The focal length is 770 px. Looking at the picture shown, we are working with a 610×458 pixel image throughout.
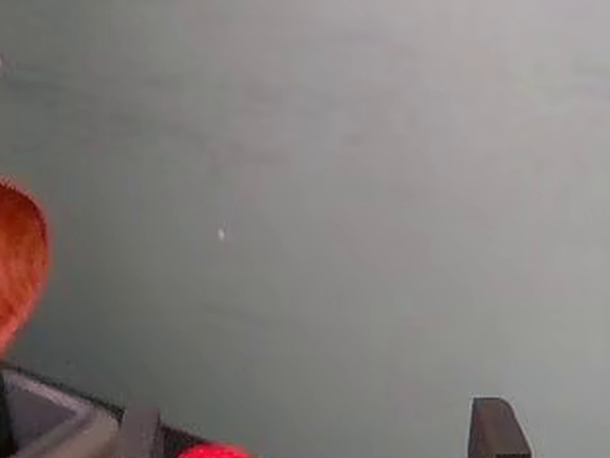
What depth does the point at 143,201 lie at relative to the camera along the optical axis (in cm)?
88.4

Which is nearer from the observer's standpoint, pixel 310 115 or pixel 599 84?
pixel 599 84

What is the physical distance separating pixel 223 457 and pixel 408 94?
550 mm

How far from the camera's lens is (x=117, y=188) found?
0.89 m

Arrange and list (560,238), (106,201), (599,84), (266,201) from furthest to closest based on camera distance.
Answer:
(106,201) > (266,201) > (560,238) > (599,84)

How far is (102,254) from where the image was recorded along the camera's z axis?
922 millimetres

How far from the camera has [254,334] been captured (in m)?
0.88

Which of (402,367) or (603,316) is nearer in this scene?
(603,316)

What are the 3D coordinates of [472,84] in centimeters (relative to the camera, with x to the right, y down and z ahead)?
(15.9, -13.8, 73.0)

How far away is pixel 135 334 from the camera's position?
936mm

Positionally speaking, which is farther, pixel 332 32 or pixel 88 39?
pixel 88 39

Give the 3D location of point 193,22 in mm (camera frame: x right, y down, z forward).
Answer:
(-119, -222, 802)

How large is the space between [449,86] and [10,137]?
53.5 centimetres

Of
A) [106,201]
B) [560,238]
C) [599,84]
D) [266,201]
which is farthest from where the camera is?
[106,201]

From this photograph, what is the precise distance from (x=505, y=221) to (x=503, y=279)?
60 millimetres

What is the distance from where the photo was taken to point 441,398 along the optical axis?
83.0 cm

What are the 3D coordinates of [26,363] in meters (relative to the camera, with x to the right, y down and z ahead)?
(-0.365, 0.175, 1.008)

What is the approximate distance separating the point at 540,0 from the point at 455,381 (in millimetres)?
389

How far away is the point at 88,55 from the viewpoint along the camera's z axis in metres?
0.85

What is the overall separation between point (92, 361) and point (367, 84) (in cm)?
49.6

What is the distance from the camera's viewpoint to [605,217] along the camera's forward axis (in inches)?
28.61

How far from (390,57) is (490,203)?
172mm

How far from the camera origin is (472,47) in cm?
72.1
